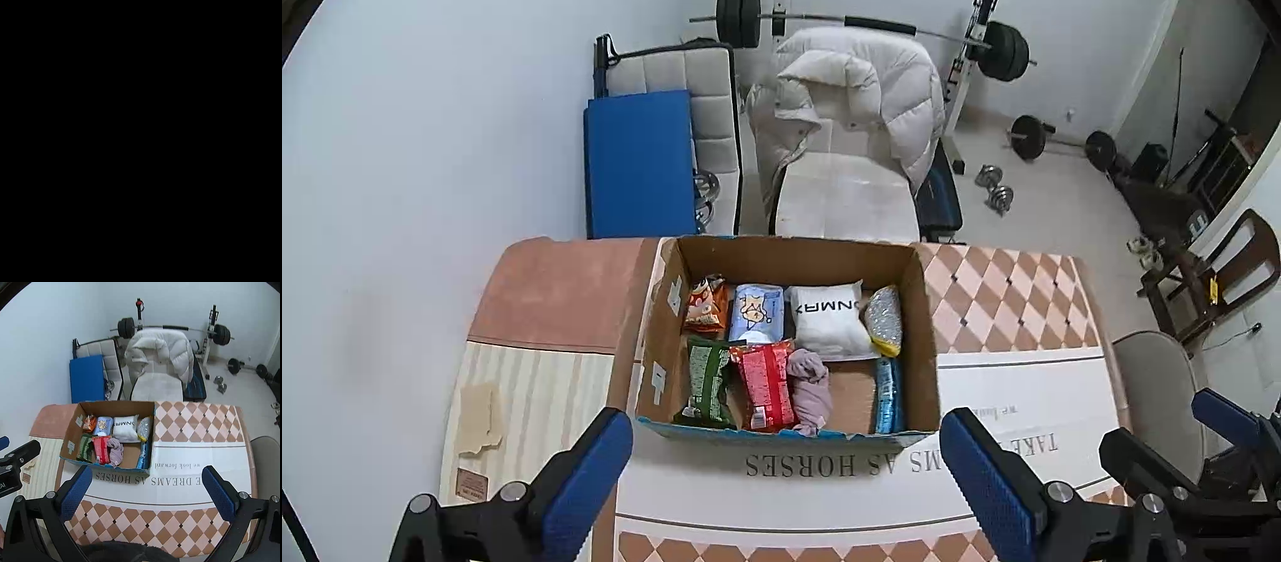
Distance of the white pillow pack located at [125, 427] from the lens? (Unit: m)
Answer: 0.497 meters.
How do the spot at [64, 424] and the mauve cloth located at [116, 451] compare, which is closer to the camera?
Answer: The mauve cloth located at [116, 451].
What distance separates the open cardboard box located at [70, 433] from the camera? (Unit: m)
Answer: 0.488 meters.
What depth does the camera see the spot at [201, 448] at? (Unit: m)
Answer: 0.486 meters.
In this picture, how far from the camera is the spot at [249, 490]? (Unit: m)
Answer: 0.353 meters.
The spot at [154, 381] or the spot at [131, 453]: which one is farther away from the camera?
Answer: The spot at [154, 381].
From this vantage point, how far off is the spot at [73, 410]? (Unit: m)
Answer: 0.667 meters.
